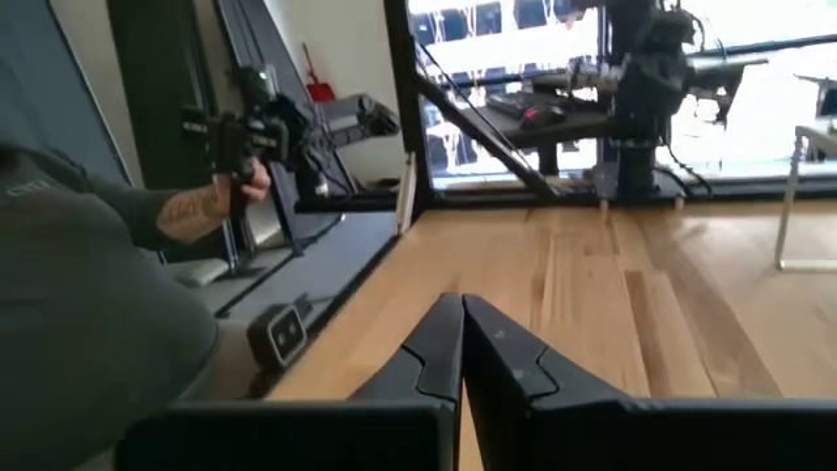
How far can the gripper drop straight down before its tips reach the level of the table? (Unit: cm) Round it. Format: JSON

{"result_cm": 20}

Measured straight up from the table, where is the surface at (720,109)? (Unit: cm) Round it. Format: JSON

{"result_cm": 16}

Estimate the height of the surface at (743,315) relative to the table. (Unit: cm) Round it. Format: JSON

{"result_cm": 0}

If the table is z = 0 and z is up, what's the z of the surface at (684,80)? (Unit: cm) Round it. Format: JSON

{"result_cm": 20}

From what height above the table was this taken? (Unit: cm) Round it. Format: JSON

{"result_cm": 26}

